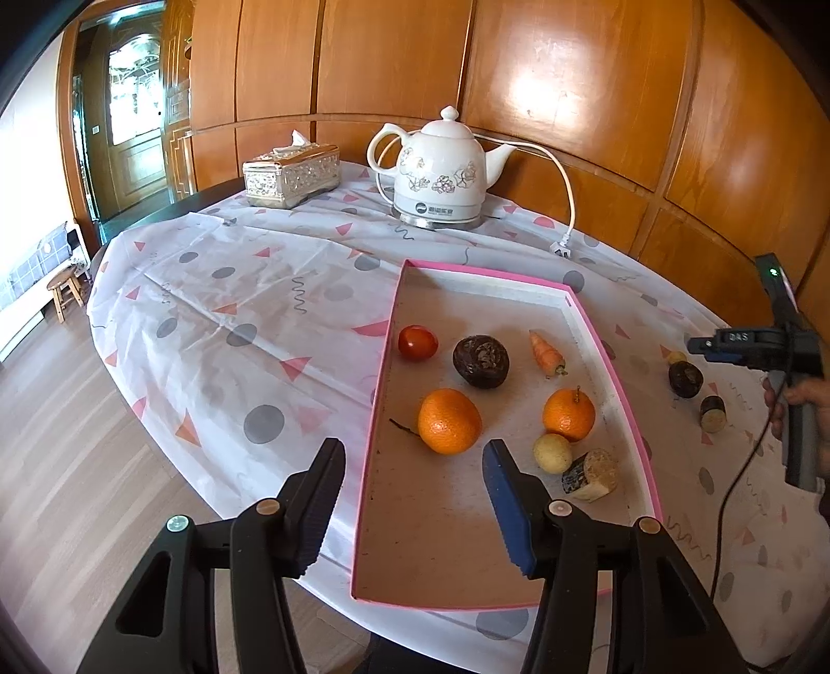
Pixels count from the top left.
For the white floral kettle and the small carrot, which is farther from the camera? Tell me briefly. Answer: The more distant is the white floral kettle.
Figure out whether the pink tray or the silver tissue box is nearer the camera. Tell me briefly. Answer: I'd say the pink tray.
How wide is the tomato where the fingers would close on it, in centimetres? Tell me briefly. Answer: 3.2 cm
I'm wondering whether the dark round fruit at (481, 362) is less wide than 3 cm. (Y/N) Answer: N.
Which of the two, the small yellow fruit at (553, 452) or the tomato, is further from the camera? Tell me briefly. Answer: My answer is the tomato.
